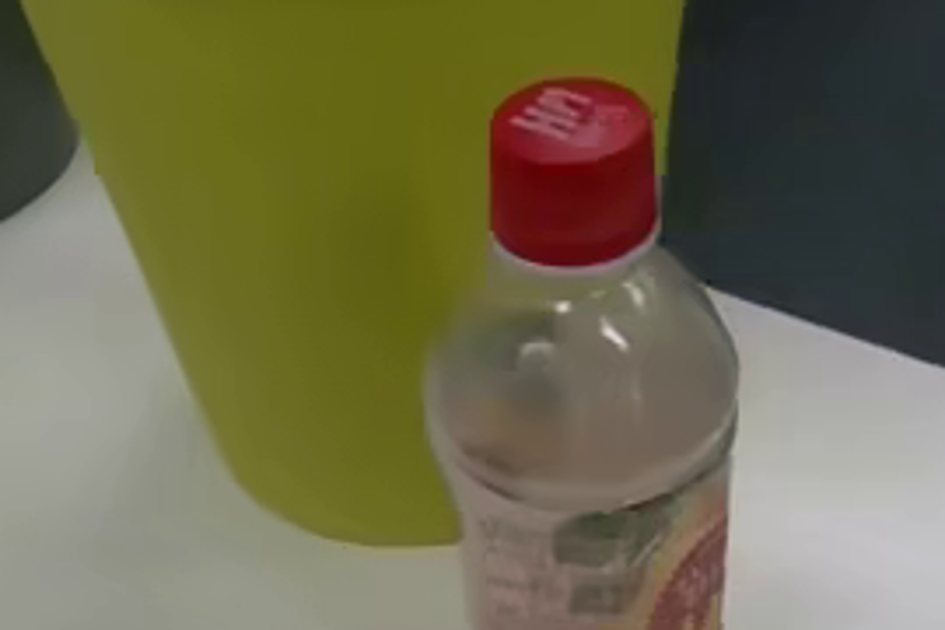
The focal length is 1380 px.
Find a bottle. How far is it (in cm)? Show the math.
Position in the image: (589, 491)
Opposite edges: (439, 465), (729, 465)
Span in the image = 729 - 439 = 290 px
True span ≈ 6.1 cm
Distance = focal length * true span / span in the image = 1380 * 6.1 / 290 = 29.0 cm
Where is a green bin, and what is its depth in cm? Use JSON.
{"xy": [344, 22], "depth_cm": 30.6}
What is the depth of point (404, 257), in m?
0.36
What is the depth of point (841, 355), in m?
0.51
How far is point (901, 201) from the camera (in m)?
1.78
